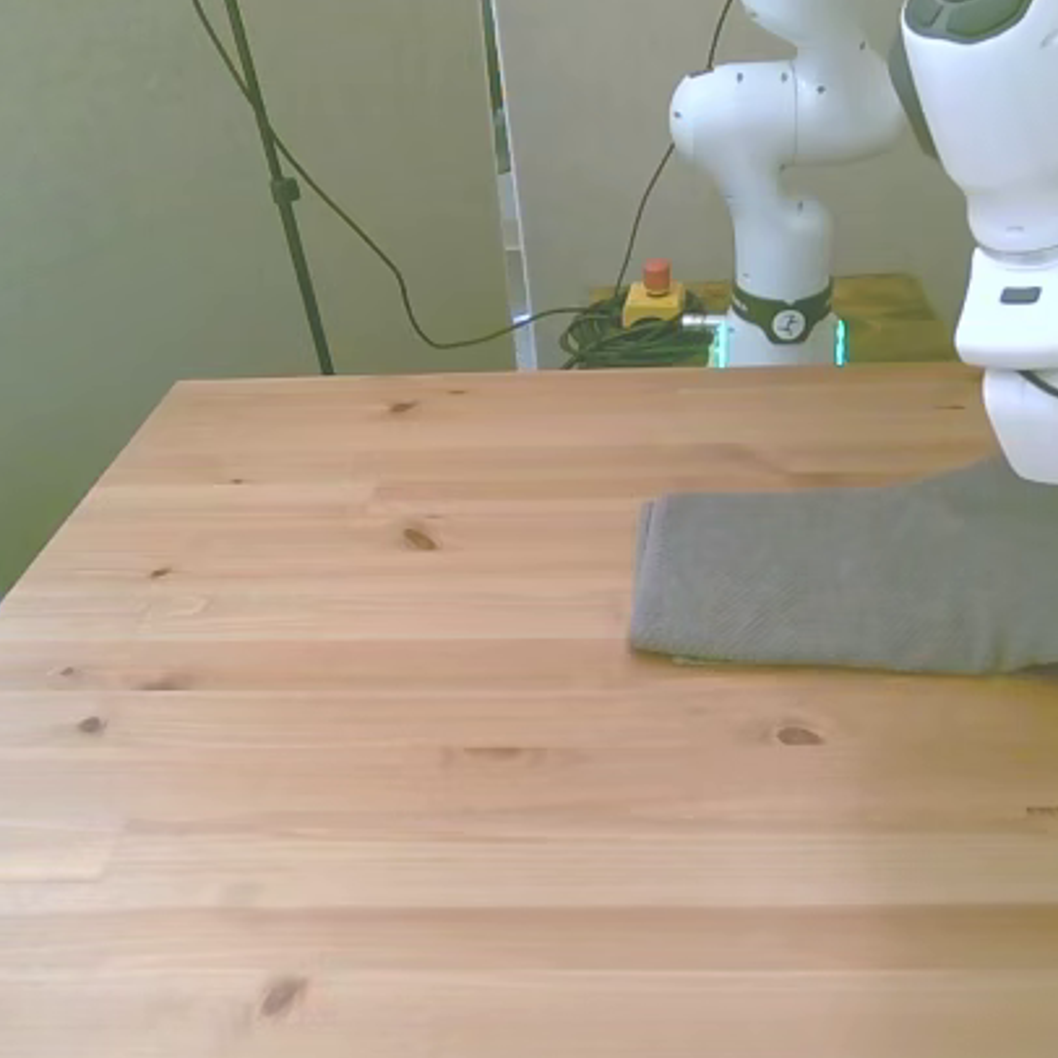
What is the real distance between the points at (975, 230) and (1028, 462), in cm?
12.9
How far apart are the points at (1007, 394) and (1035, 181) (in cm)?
11.2
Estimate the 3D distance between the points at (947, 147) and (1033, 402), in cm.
13.8
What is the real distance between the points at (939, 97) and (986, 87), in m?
0.02
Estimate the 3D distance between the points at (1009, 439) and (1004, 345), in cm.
6.0
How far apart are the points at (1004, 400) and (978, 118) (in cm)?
14.8
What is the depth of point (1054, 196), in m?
0.50
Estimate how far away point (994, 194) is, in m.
0.51
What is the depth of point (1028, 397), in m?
0.54
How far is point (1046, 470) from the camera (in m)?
0.56
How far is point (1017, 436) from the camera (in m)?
0.56
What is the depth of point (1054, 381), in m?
0.53
